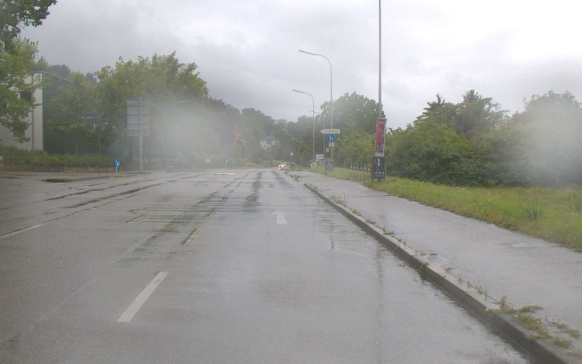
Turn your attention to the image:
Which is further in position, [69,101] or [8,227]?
[69,101]

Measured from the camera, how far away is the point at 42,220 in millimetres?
16921

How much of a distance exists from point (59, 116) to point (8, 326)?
239ft

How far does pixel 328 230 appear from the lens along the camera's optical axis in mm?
55490

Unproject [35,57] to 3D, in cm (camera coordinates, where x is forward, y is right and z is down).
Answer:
(7003, -2413, -1117)

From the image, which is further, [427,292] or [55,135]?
[55,135]

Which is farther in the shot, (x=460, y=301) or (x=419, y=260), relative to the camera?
(x=419, y=260)

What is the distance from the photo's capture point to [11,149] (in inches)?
2867

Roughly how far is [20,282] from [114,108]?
238ft

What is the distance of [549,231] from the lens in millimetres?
12344

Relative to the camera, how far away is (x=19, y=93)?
71.3 m

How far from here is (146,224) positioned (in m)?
16.2

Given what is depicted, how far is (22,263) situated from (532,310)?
690cm

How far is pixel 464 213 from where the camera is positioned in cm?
1691

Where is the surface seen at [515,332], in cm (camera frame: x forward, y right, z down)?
(661, 195, 125)

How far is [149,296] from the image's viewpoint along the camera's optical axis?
8.10 metres

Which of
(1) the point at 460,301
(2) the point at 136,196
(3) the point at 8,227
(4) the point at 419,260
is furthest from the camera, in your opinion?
(2) the point at 136,196

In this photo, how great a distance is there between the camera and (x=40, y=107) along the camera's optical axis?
7749 centimetres

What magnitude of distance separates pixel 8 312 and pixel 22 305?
1.04 ft

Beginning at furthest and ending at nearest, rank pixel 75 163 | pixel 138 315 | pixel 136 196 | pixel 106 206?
pixel 75 163
pixel 136 196
pixel 106 206
pixel 138 315

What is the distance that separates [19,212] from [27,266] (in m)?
9.70

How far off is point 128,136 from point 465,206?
213 ft

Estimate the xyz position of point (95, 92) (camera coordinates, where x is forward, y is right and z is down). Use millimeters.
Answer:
(78952, -20744, -9013)
